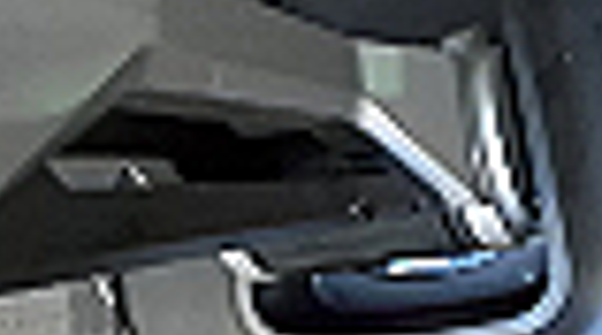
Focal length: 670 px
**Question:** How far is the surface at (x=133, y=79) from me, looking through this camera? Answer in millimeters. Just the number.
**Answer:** 162

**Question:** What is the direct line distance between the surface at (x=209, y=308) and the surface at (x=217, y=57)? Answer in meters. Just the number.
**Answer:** 0.337

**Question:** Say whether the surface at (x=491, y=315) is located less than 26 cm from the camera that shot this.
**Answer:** No.

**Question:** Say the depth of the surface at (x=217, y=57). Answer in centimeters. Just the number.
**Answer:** 18.5

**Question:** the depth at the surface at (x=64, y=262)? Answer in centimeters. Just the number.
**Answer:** 14.9

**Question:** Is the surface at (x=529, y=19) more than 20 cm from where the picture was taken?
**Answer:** Yes.

